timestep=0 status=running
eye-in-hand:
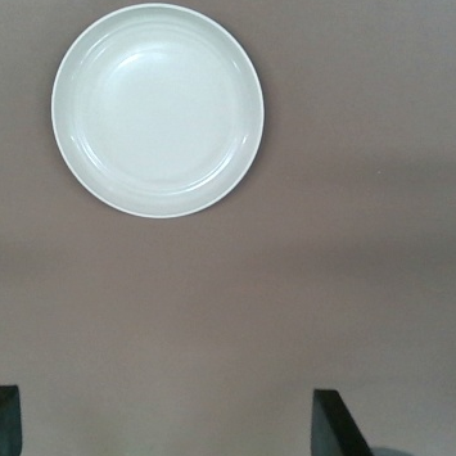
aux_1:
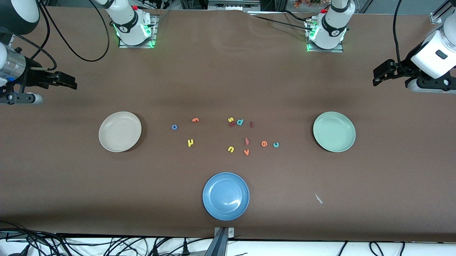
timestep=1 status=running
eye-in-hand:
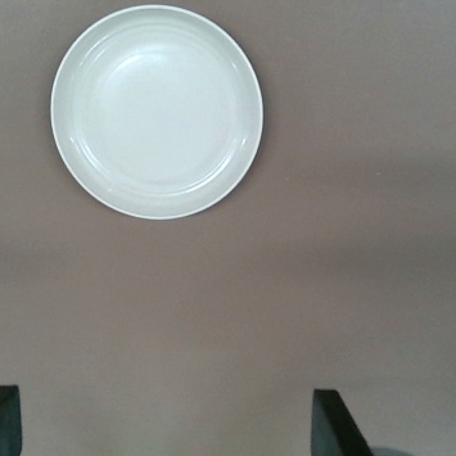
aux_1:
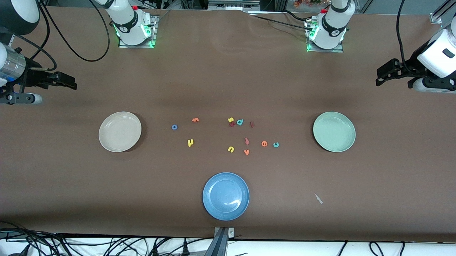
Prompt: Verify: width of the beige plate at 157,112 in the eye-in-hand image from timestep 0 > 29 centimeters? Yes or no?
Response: No.

